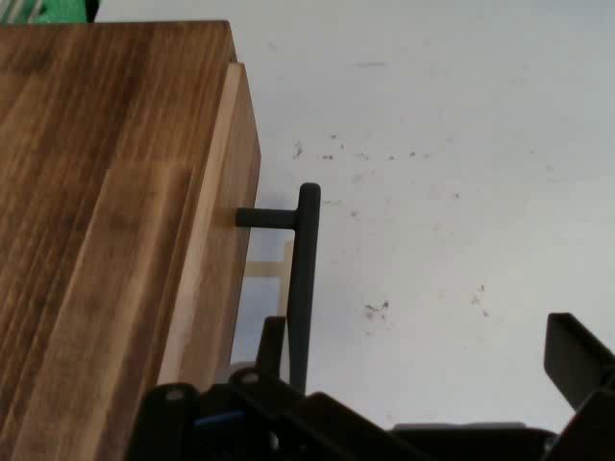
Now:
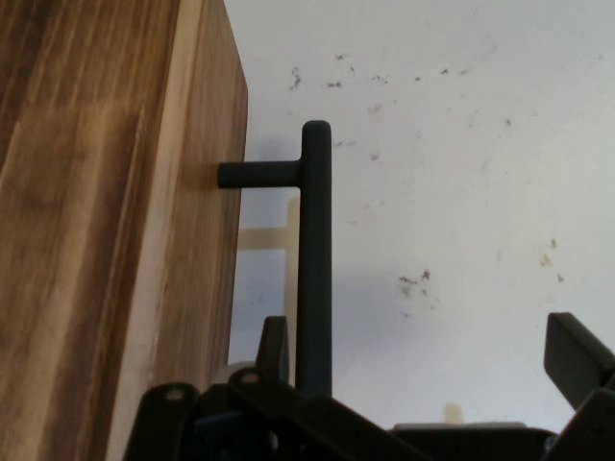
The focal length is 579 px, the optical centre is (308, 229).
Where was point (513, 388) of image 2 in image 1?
[443, 391]
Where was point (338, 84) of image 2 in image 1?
[331, 157]
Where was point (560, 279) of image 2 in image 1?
[486, 315]
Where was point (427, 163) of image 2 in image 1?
[393, 221]
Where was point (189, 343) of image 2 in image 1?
[209, 330]
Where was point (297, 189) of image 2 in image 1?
[292, 231]
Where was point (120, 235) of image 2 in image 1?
[175, 247]
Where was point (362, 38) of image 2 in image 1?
[352, 124]
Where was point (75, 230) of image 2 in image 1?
[146, 241]
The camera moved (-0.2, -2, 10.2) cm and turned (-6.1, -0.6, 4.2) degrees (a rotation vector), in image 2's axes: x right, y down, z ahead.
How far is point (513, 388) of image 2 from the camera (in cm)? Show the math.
Same point in image 1: (443, 391)
Lens distortion: small
Corrected for the turn = (443, 391) rotated by (6.1, 0.6, -4.2) degrees = (455, 316)
Shift in y = 316 - 388 = -72 px
Pixels from centre = 316 - 229 = 87 px
Depth = (focal length * move down - pixels from centre * move ahead) / shift = (579 * (-2) - 87 * 10.2) / (-72) = (-1158 - 887.4) / (-72) = -2045.4 / (-72) = 28.4 cm
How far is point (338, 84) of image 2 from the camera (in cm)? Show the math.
Same point in image 1: (331, 157)
Lens distortion: small
Corrected for the turn = (331, 157) rotated by (6.1, 0.6, -4.2) degrees = (330, 92)
Shift in x = 330 - 338 = -8 px, too small to triangulate
Depth by eye ~ 38.6 cm
